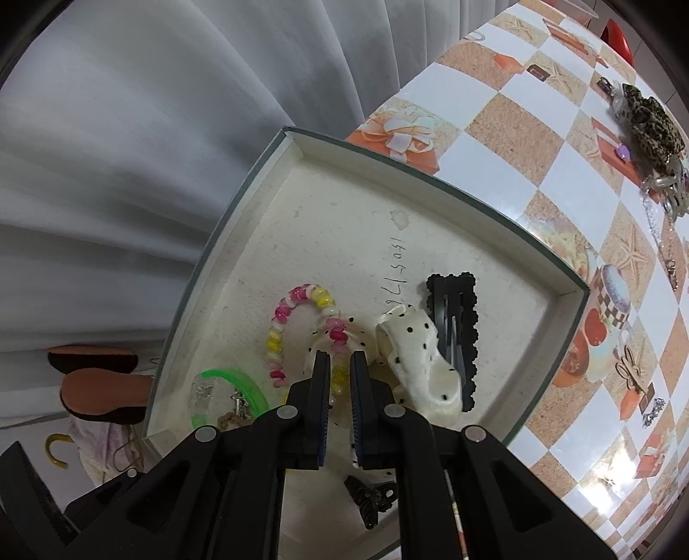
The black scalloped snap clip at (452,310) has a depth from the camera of 13 centimeters.
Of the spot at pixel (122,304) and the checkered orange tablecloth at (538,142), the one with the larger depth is the spot at pixel (122,304).
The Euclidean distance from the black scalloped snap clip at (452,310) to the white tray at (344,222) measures 9 centimeters.
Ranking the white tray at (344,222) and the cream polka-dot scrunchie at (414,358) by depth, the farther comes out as the white tray.
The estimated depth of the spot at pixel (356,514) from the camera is 15 centimeters.
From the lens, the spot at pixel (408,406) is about 9 centimeters away.
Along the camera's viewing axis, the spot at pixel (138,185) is 24 centimeters out.
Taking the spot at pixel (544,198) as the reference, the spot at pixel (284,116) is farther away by 24 centimeters.
